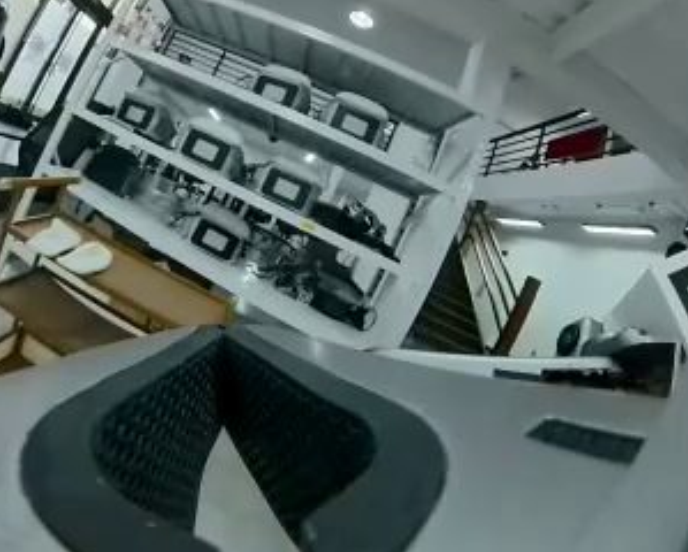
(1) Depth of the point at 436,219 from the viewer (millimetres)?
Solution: 2086 millimetres
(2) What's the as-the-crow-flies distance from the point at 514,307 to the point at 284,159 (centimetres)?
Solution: 407.3 centimetres
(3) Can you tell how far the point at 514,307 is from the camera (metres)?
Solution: 4.737 metres
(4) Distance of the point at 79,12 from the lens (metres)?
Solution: 3.562 metres
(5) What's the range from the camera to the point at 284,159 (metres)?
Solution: 1.646 metres
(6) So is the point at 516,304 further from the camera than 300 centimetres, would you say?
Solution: yep
